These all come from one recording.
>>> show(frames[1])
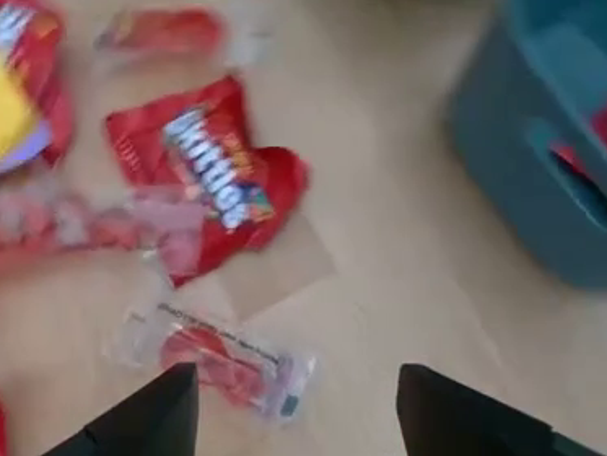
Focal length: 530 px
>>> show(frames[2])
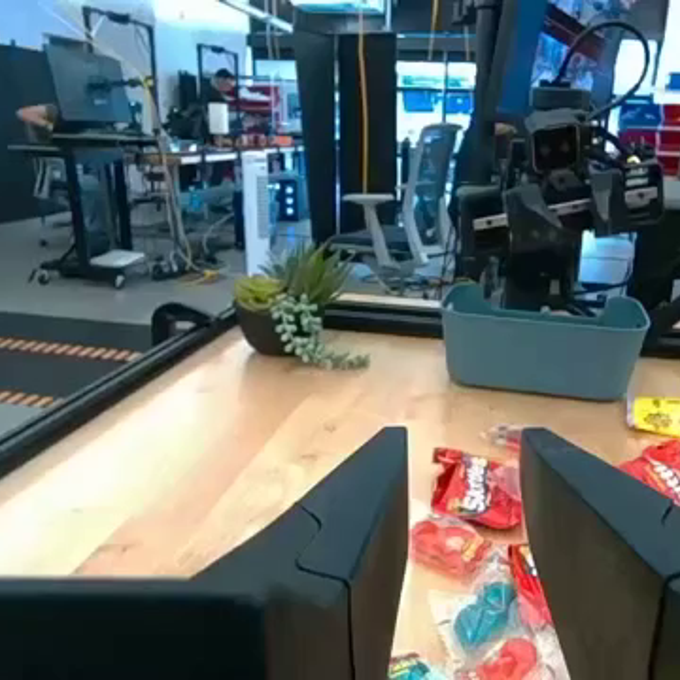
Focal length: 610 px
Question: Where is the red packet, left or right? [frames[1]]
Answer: left

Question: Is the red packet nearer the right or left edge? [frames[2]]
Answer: right

